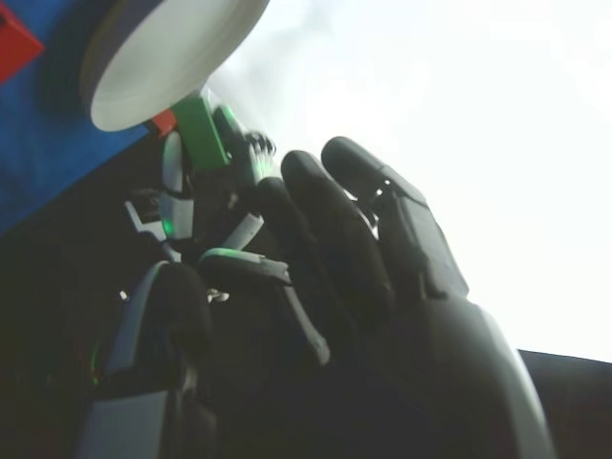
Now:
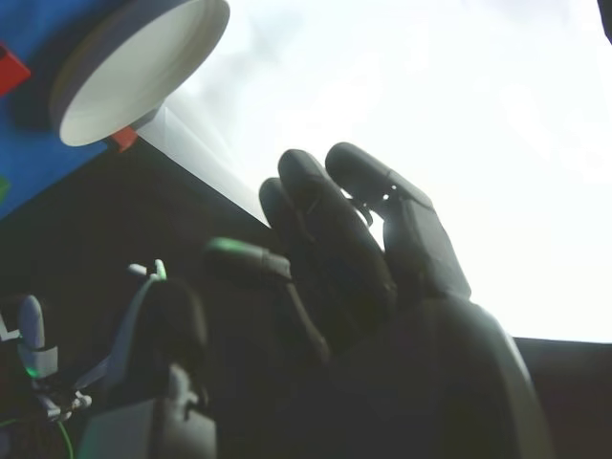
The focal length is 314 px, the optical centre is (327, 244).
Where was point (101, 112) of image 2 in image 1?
[137, 94]
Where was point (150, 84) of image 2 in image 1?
[190, 63]
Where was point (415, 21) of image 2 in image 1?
out of view
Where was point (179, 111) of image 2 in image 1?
[222, 93]
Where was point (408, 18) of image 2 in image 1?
out of view
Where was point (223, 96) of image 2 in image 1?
[268, 76]
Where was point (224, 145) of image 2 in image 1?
[267, 131]
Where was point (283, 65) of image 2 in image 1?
[335, 40]
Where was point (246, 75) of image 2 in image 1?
[293, 52]
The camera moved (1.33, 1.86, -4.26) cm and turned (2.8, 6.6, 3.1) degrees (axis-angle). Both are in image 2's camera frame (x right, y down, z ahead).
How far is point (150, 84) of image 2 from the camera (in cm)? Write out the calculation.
Same point in image 1: (190, 63)
Lens distortion: small
Without the rotation = (190, 63) rotated by (-2.8, -6.6, -3.1) degrees = (139, 82)
Shift in x = 139 − 150 = -11 px
Pixels from centre = 139 − 327 = -188 px
Depth = (focal length × move right − pixels from centre × move ahead) / shift = (314 × 1.33 − (-188) × (-4.26)) / (-11) = (417.62 − 800.88) / (-11) = -383.26 / (-11) = 34.8 cm
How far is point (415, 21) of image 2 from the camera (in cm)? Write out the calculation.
Same point in image 1: out of view, so can't triangulate
Depth by eye ≈ 36.6 cm
